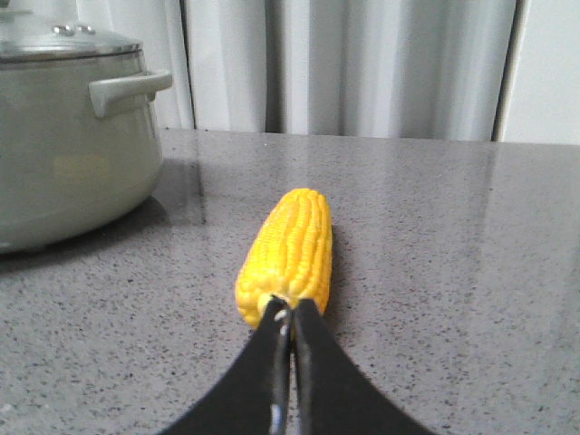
How deep is the corn at column 286, row 266 relative to the fingertips, in the gripper's pointing direction?

Roughly 0.107 m.

Where does the corn at column 286, row 266 sit laterally compared with the fingertips?

0.003 m left.

